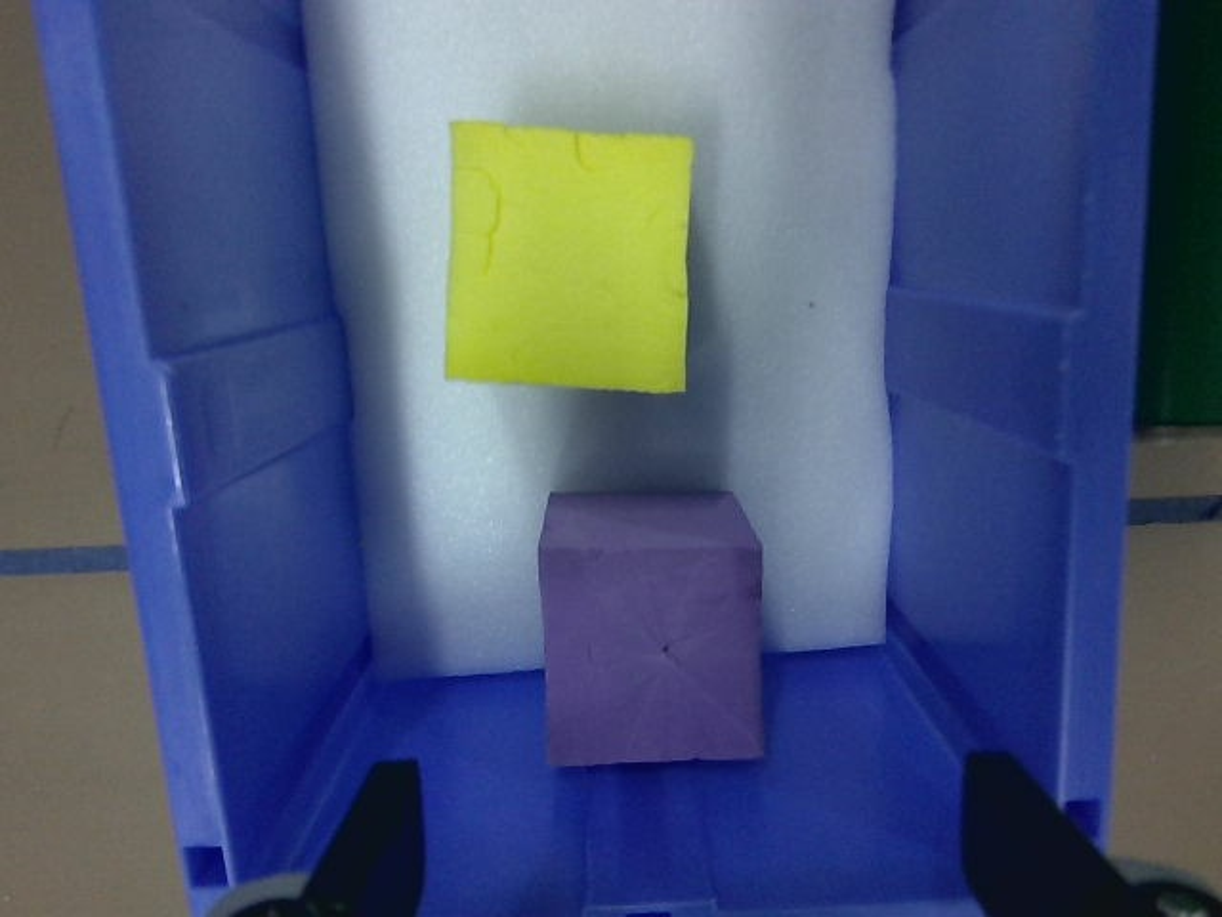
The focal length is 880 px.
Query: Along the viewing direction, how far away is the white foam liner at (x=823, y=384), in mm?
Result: approx. 280mm
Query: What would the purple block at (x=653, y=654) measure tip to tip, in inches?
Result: approx. 3.1in
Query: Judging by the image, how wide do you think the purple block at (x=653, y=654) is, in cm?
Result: approx. 5.6cm
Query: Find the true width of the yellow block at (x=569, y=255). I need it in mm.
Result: approx. 59mm
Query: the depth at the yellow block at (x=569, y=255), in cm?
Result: approx. 22.1cm
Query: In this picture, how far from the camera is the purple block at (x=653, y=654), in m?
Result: approx. 0.231m
